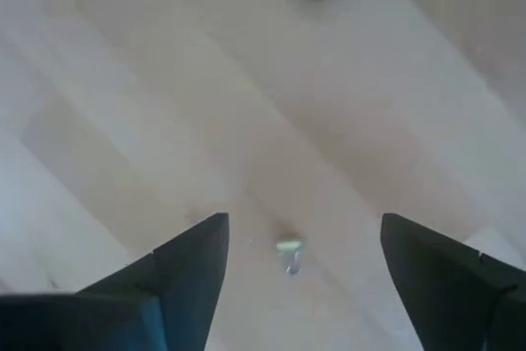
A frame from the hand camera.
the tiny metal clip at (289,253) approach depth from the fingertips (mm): 75
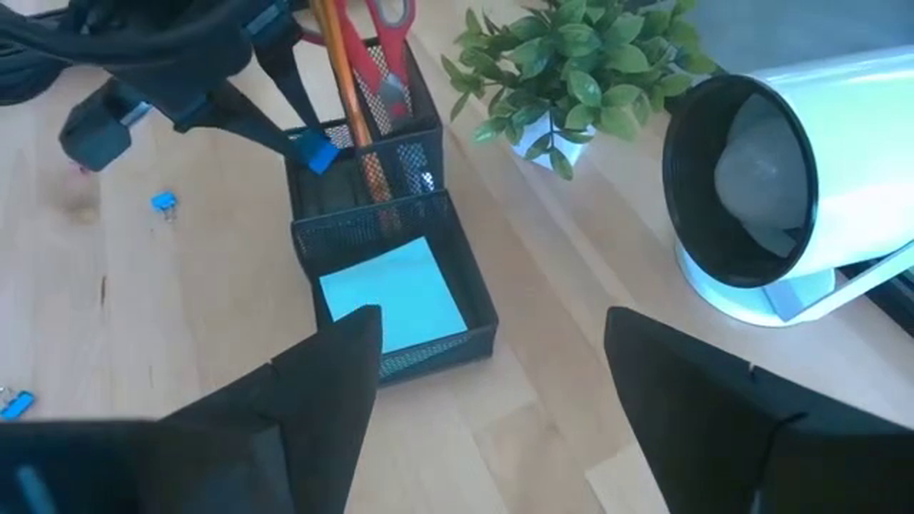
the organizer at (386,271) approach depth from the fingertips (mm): 193
